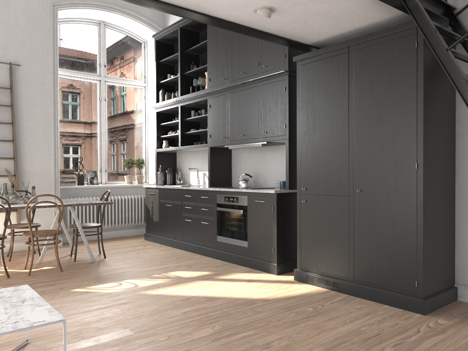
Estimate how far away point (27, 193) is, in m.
5.096
